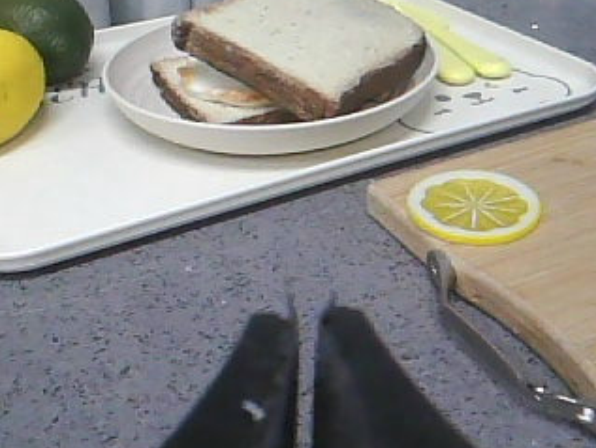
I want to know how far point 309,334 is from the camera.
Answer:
Approx. 366 millimeters.
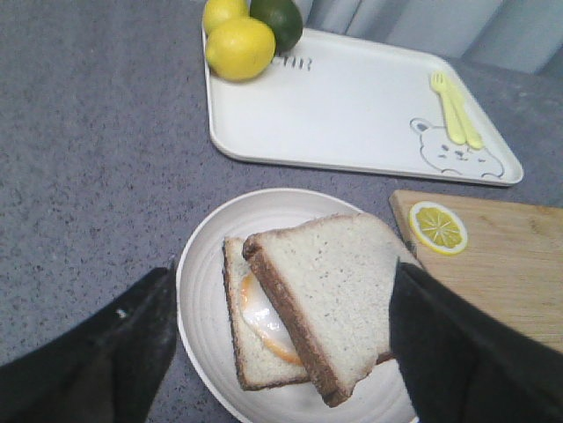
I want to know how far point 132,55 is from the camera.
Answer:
Approx. 465 millimeters.
